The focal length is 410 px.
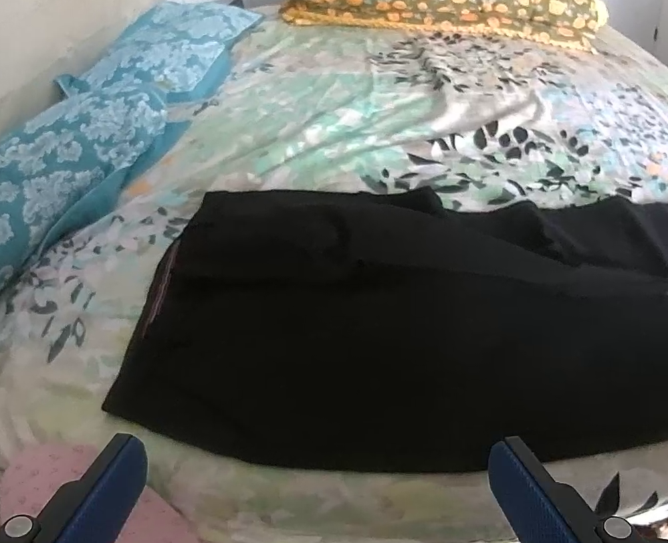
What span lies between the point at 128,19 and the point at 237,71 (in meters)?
0.620

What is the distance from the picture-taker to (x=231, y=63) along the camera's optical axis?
1016mm

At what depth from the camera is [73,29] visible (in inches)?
32.86

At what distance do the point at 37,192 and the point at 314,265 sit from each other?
49.4 centimetres

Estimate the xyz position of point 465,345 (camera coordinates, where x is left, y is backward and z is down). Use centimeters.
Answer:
(-11.9, -35.4, 6.5)

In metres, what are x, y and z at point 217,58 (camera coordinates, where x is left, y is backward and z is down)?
(0.304, -0.979, -0.586)

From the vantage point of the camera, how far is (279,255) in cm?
43.8

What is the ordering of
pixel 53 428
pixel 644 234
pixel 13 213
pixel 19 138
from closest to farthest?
pixel 53 428, pixel 644 234, pixel 13 213, pixel 19 138

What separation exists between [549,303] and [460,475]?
0.638 feet

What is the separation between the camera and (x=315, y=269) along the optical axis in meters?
0.425

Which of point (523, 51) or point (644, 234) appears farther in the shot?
point (523, 51)

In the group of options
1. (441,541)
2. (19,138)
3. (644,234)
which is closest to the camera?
(441,541)

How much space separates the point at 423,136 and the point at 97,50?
101.9 cm

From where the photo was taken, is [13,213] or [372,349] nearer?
[372,349]

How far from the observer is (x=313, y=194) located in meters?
0.557

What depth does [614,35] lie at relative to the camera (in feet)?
3.607

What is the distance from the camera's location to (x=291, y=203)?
52.7 cm

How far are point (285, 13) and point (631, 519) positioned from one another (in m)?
1.464

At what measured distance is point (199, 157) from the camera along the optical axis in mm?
672

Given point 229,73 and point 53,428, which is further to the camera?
point 229,73

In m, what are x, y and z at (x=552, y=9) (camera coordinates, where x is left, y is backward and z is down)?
(-0.627, -0.884, -0.772)

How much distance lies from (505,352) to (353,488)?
0.589 ft

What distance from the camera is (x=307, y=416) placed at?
32.6cm
